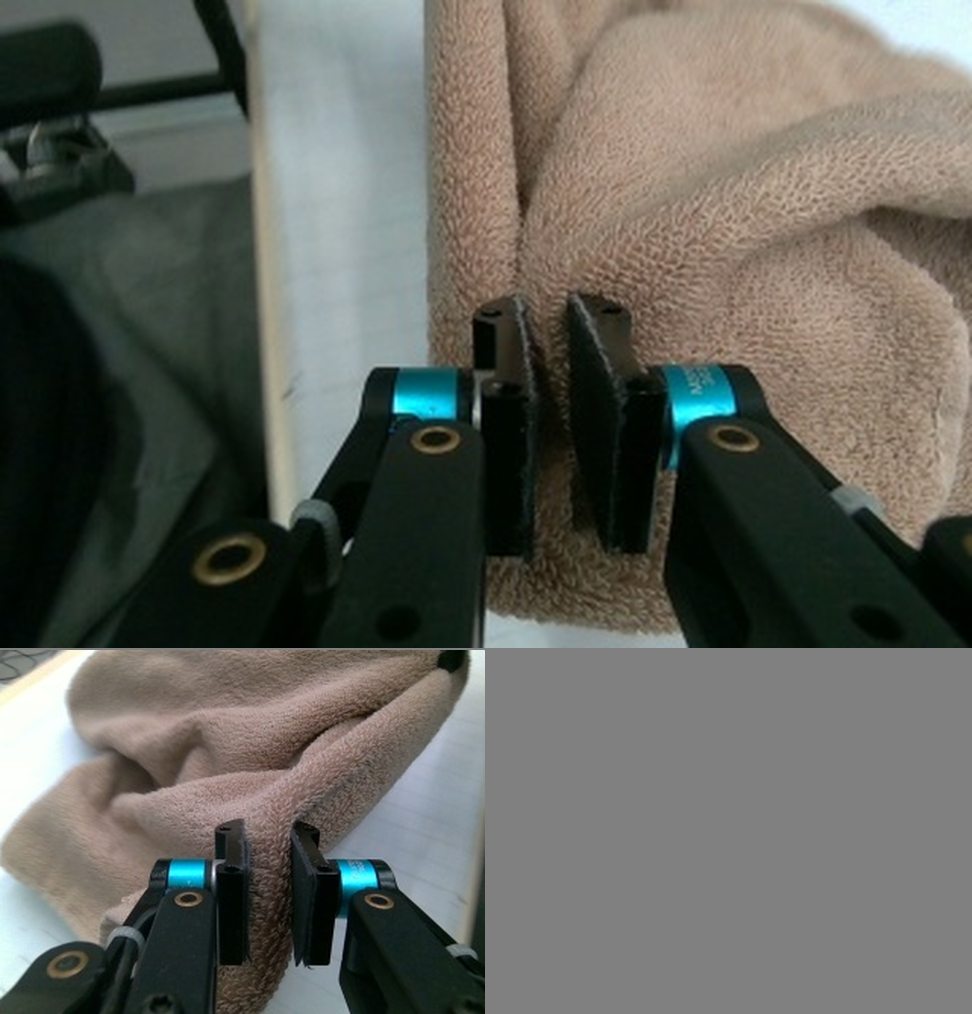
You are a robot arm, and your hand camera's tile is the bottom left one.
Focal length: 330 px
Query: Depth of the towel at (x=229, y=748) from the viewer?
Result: It's roughly 18.8 cm from the lens.
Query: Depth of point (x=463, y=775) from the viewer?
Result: It's roughly 29.3 cm from the lens.
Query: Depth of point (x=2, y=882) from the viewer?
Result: It's roughly 24.5 cm from the lens.
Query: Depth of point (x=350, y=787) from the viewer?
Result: It's roughly 12.8 cm from the lens.
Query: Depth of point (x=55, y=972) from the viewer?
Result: It's roughly 5.4 cm from the lens.
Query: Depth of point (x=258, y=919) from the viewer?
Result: It's roughly 9.7 cm from the lens.
